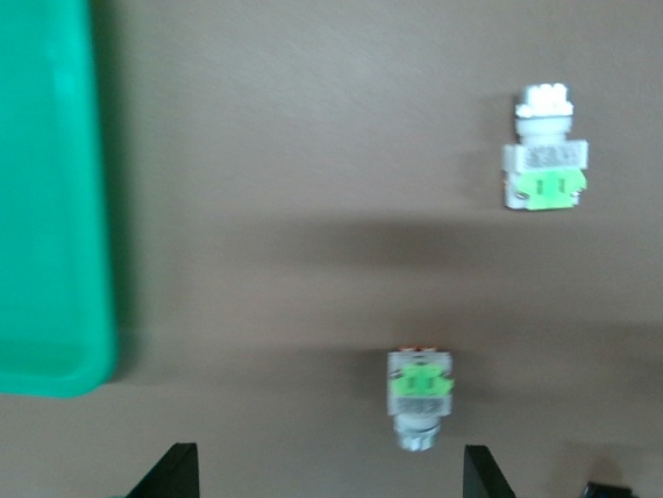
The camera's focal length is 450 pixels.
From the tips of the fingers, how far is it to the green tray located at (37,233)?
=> approx. 9.5 inches
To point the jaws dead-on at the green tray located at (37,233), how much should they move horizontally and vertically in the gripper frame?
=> left by 7.5 inches; up by 3.3 inches
